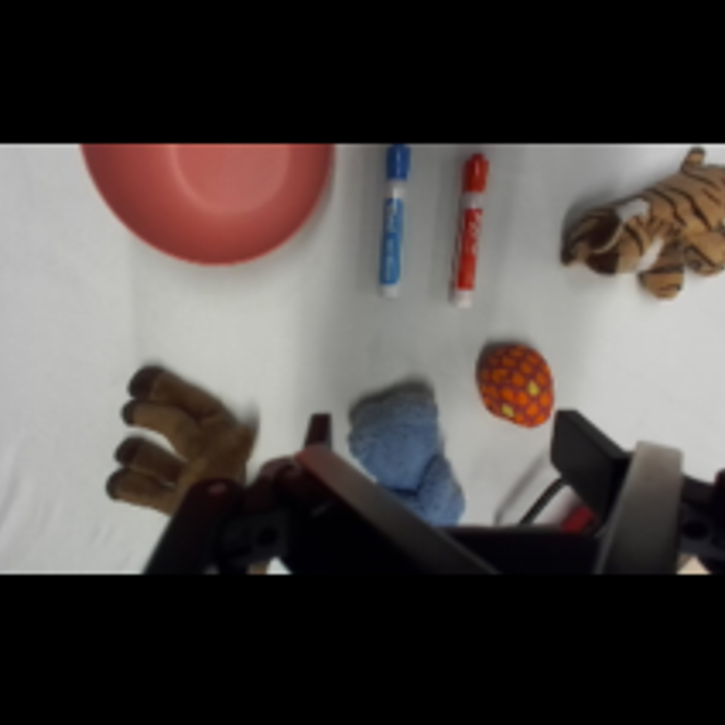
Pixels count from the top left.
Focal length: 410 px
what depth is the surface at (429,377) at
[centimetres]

39cm

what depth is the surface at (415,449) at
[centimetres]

35cm

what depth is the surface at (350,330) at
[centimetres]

37cm

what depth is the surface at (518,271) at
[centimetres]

36cm

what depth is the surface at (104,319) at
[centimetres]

37cm

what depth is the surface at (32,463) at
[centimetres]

40cm

